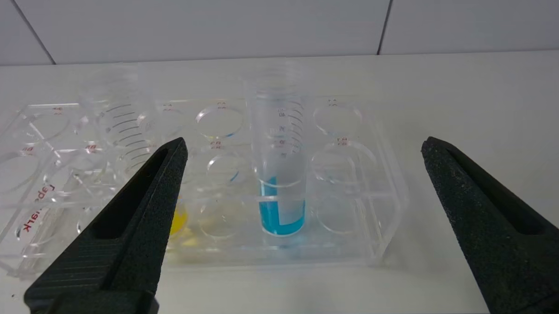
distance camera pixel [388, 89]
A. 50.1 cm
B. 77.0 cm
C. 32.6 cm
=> C
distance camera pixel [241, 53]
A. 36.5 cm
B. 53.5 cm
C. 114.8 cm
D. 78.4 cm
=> A
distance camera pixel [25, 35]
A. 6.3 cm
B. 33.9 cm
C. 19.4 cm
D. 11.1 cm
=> B
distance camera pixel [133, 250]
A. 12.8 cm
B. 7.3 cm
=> B
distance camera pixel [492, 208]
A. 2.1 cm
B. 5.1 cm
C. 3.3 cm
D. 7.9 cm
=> D
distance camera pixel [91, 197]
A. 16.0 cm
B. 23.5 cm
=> B
